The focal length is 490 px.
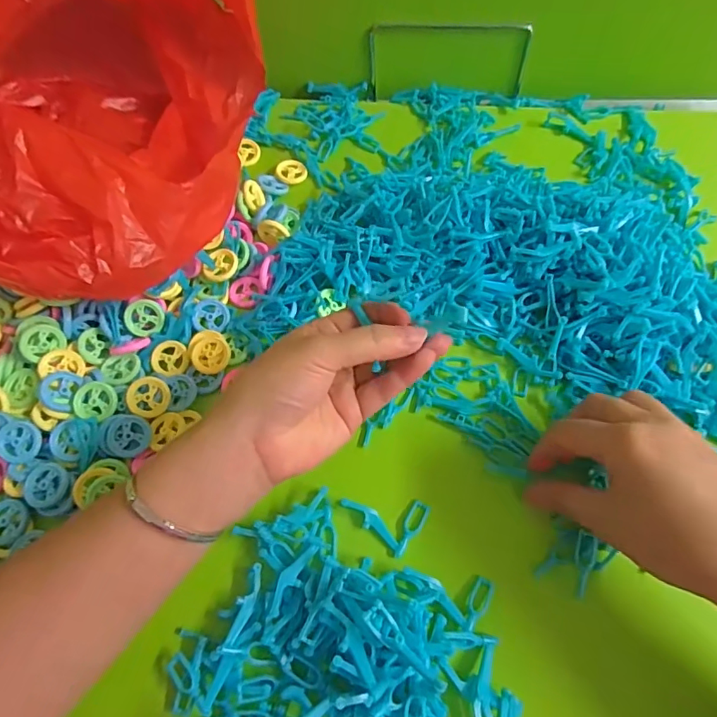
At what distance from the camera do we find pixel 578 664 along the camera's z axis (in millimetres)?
284

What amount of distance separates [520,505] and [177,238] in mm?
292

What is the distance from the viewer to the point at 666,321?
13.25 inches

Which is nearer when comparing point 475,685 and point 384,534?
point 475,685

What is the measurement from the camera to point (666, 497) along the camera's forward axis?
0.775 feet

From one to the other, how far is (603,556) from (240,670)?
0.226m

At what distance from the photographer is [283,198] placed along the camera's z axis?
1.476 ft

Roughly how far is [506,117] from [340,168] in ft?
0.554

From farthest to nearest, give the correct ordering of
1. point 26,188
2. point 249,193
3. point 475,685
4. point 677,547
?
1. point 249,193
2. point 26,188
3. point 475,685
4. point 677,547

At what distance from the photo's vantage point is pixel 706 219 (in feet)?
1.343

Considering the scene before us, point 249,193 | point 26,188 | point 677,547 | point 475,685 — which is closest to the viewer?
point 677,547

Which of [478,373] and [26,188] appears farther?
[478,373]

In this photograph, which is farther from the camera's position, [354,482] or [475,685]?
[354,482]

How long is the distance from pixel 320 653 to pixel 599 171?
0.441 m

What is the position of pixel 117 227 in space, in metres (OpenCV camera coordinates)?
(-0.153, -0.083, 0.309)

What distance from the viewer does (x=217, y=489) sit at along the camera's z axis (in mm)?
252

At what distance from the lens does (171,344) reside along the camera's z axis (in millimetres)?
383

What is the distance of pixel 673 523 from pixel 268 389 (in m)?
0.208

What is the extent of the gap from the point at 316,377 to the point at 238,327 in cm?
15.1

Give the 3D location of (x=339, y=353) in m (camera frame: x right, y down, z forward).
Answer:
(-0.010, -0.003, 0.259)

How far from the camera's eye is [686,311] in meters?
0.347

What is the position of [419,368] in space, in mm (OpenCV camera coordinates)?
(34, 6, 275)

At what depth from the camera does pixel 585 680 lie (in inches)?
11.03
